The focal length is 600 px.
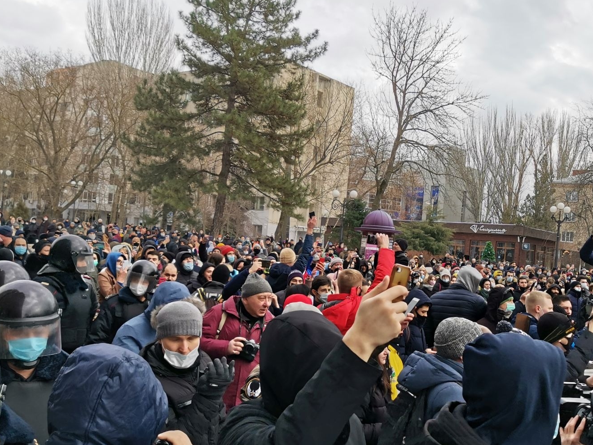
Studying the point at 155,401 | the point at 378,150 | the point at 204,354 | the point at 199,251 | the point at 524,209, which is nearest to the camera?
the point at 155,401

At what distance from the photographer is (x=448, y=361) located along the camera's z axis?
347 cm

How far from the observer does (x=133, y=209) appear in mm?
60521

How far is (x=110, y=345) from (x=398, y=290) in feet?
2.97

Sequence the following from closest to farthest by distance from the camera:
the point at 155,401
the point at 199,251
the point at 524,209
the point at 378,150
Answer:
the point at 155,401, the point at 199,251, the point at 378,150, the point at 524,209

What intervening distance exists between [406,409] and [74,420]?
1880 mm

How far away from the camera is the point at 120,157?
140ft

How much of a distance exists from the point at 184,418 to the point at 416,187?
47.3 metres

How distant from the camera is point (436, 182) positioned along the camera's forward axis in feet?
103

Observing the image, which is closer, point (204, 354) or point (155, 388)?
point (155, 388)

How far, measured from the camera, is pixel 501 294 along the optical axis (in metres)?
6.34

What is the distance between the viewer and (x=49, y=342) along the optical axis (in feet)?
10.3

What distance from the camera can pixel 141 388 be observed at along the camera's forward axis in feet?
5.63

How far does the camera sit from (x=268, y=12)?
1139 inches

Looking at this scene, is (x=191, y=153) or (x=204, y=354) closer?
(x=204, y=354)

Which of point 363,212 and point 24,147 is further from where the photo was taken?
point 24,147

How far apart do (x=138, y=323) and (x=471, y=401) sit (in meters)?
3.22

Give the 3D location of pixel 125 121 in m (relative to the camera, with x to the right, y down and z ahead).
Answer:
(-10.34, -6.13, 38.04)

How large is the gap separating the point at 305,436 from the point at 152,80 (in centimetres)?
3986

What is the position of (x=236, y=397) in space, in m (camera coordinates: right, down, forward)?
(-0.42, 1.24, 4.24)

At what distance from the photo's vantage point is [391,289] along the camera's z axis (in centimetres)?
137

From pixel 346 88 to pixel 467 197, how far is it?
14.5 meters

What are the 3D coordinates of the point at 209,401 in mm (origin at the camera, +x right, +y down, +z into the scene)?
(-428, 889, 2984)
